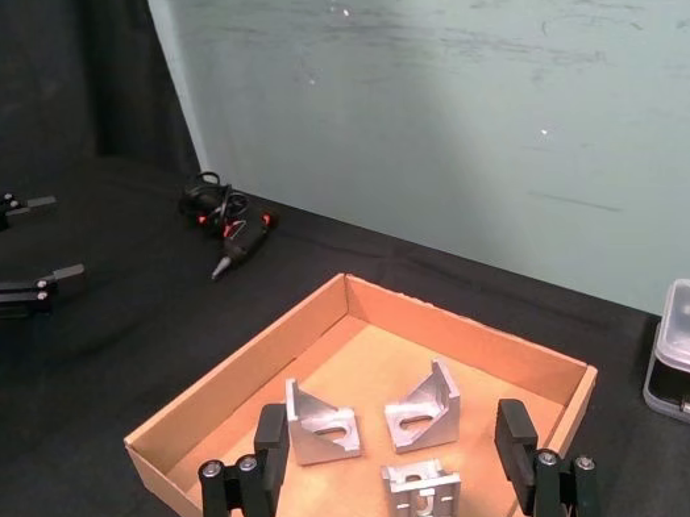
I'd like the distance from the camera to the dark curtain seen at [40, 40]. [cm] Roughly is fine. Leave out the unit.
80
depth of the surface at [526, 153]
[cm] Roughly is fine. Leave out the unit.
69
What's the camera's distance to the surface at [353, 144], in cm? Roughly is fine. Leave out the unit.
88
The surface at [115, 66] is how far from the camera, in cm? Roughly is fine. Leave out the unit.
92
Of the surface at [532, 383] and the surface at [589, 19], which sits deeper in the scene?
surface at [589, 19]
